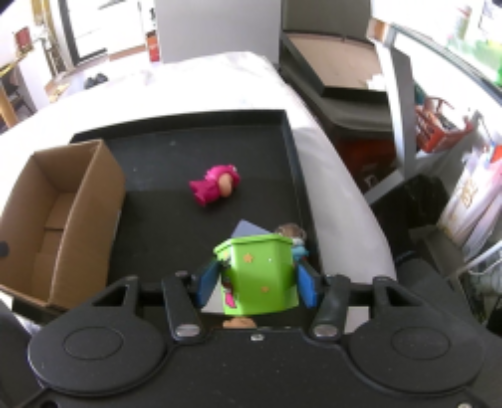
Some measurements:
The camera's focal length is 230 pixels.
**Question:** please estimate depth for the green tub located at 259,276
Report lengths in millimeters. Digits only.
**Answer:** 112

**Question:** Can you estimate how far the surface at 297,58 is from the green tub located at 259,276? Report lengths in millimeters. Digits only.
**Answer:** 564

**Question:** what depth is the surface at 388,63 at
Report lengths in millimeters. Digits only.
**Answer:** 232

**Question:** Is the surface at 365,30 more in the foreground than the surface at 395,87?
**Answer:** nope

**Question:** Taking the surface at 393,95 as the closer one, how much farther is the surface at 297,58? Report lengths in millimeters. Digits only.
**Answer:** 209

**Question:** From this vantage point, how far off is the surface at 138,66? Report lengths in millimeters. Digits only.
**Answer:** 1531

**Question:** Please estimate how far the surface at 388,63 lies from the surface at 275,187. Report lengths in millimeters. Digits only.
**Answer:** 231

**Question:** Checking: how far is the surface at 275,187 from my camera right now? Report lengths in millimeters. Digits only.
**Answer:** 285

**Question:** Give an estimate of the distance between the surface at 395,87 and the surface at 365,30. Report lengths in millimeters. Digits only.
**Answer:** 579

